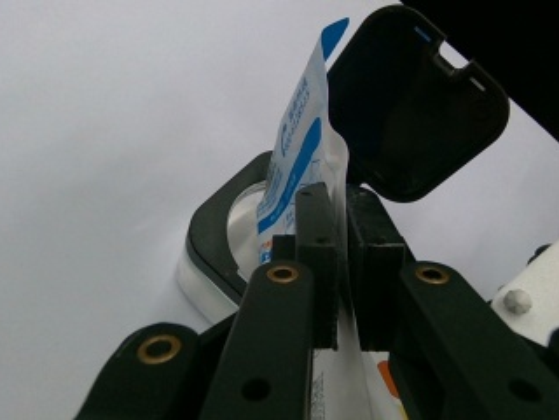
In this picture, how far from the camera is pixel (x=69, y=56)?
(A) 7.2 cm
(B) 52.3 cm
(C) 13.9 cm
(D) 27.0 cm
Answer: D
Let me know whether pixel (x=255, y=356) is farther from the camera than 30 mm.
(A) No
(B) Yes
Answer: B
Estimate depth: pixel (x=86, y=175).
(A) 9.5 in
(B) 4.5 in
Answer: A
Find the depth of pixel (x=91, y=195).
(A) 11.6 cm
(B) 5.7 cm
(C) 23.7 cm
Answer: C
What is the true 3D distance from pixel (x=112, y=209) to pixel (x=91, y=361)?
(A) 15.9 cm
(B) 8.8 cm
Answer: B
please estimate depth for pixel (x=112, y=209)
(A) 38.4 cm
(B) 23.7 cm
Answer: B
